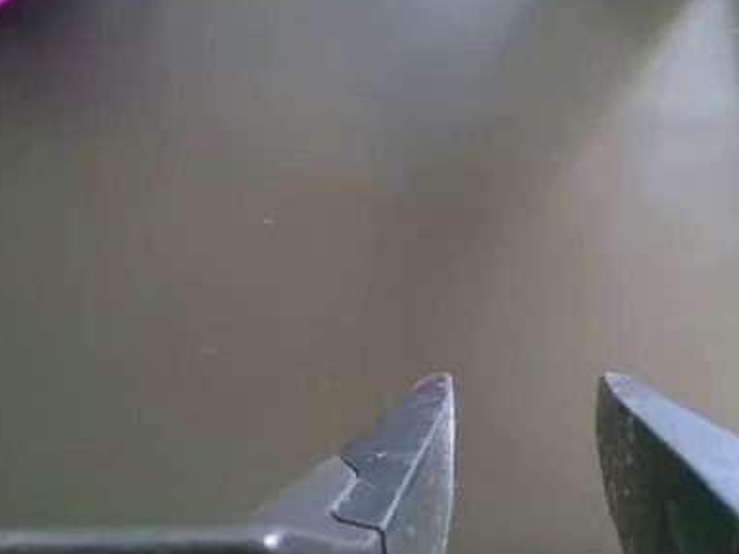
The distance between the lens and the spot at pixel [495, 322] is 42.7 centimeters.
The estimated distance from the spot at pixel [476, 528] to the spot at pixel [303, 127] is 29.5 centimeters.
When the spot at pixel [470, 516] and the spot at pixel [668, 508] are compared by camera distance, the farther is the spot at pixel [470, 516].
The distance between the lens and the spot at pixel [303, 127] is 44.4 centimeters.
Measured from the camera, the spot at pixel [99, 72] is 44.8 centimeters away.
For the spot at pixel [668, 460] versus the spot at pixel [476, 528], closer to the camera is the spot at pixel [668, 460].
